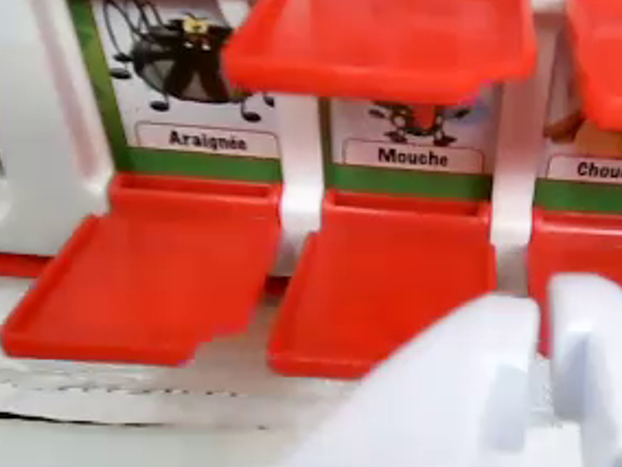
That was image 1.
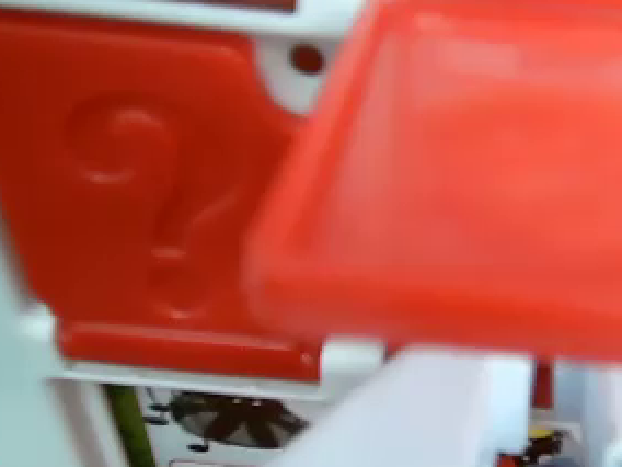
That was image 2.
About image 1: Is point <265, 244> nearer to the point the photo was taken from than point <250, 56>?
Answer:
No.
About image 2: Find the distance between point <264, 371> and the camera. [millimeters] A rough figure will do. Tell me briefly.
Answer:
Judging by eye, point <264, 371> is 78 mm from the camera.
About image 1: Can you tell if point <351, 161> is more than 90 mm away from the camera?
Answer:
Yes.
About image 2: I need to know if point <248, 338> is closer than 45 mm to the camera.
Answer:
No.
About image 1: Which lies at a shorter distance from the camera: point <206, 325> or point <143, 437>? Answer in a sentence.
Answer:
Of the two, point <206, 325> and point <143, 437>, the one nearest the camera is point <206, 325>.
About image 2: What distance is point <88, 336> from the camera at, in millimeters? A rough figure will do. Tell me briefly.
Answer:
The distance from the camera to point <88, 336> is 79 mm.
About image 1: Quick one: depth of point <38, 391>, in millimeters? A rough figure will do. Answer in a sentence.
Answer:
The distance from the camera to point <38, 391> comes out to 149 mm.
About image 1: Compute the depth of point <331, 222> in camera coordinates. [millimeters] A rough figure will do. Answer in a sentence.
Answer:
The distance from the camera to point <331, 222> comes out to 118 mm.
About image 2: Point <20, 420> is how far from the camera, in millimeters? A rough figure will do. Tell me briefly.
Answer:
Point <20, 420> sits 90 mm from the camera.
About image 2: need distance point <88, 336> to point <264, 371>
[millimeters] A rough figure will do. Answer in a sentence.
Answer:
The real-world distance between point <88, 336> and point <264, 371> is approximately 17 mm.
